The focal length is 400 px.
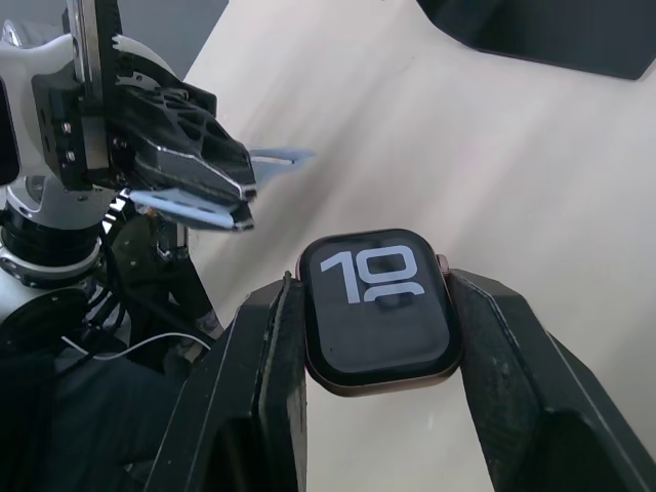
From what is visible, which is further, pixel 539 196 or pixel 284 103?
pixel 284 103

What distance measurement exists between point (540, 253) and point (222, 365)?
13.5 cm

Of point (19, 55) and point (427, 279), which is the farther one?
point (19, 55)

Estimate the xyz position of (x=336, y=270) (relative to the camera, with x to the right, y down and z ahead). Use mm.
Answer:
(2, 6, 98)

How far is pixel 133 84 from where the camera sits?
0.158m

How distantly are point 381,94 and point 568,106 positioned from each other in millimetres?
124

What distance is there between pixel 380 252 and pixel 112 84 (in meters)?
0.113

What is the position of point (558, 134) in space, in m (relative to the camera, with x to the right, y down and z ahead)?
(0.098, -0.046, 0.168)

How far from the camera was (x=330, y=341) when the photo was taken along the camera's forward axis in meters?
0.087

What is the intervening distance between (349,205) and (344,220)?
1.1 centimetres

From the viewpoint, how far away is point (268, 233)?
0.981 feet

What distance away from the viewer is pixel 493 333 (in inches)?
2.83

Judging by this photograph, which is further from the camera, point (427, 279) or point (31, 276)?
point (31, 276)

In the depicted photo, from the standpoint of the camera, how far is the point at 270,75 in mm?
407

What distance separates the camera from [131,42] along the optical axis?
6.59 inches

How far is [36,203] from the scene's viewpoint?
244mm

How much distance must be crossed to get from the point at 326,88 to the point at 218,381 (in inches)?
11.77

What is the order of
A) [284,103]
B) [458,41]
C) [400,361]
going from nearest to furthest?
[400,361]
[458,41]
[284,103]

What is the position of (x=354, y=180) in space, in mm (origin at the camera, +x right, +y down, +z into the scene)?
(17, -39, 253)

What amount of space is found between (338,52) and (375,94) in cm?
8.4

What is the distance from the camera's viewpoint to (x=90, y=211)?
0.265m

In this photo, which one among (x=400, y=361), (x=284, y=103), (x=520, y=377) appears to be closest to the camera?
(x=520, y=377)

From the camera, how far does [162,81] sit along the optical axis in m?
0.171
